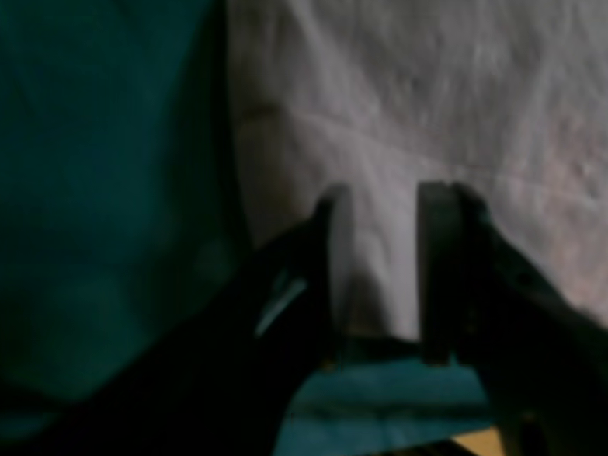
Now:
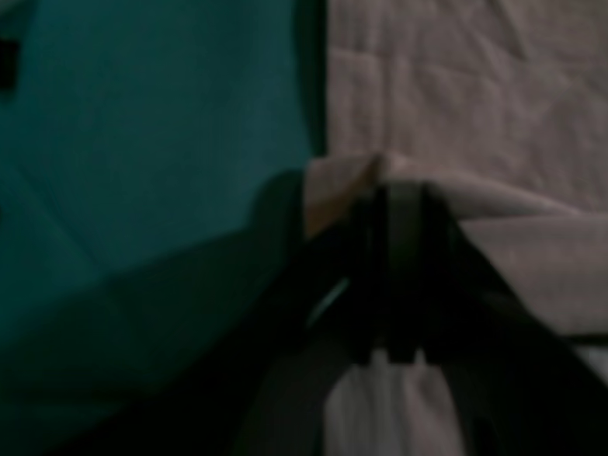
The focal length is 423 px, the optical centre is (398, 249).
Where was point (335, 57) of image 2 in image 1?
out of view
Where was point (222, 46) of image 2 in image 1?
out of view
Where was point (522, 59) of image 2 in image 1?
out of view
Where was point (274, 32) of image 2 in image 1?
out of view
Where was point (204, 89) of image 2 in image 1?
out of view
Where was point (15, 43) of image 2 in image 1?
out of view
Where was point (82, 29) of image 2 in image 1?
out of view
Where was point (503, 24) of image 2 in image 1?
out of view
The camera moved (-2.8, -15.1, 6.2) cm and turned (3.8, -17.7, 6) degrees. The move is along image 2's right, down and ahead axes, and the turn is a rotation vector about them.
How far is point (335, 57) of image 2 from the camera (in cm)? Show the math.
In image 1: out of view, so can't triangulate
Depth: about 13.9 cm
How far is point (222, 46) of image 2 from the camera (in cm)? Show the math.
In image 1: out of view, so can't triangulate
Depth: about 13.7 cm
